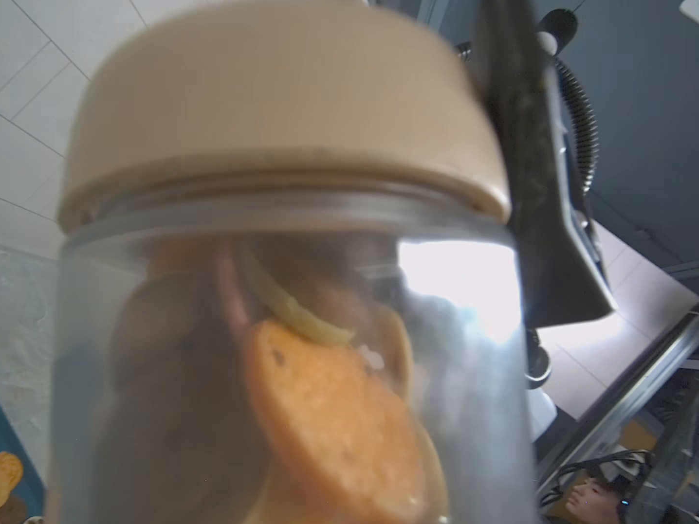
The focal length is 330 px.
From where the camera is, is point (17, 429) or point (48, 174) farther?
point (48, 174)

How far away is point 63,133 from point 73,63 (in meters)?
0.116

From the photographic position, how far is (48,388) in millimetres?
377

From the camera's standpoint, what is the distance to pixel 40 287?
0.500m

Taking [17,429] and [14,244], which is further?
[14,244]

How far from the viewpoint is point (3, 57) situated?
371mm

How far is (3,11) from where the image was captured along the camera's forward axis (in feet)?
1.141

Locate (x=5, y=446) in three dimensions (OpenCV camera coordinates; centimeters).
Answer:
(-36.1, 18.3, 28.2)

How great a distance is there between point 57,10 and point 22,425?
514mm

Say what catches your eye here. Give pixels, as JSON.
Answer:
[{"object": "jar", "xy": [294, 374]}]

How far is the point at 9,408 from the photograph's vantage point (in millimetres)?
314

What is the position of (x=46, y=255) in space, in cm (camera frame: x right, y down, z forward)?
(-64.3, -1.4, 59.0)

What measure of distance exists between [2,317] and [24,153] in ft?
0.854

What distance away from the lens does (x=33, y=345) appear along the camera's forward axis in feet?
1.320

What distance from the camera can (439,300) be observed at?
0.075 meters

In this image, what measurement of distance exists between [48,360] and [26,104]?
1.209 ft

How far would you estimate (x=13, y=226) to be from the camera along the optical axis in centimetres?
50.7

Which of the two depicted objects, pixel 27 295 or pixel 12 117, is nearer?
pixel 12 117
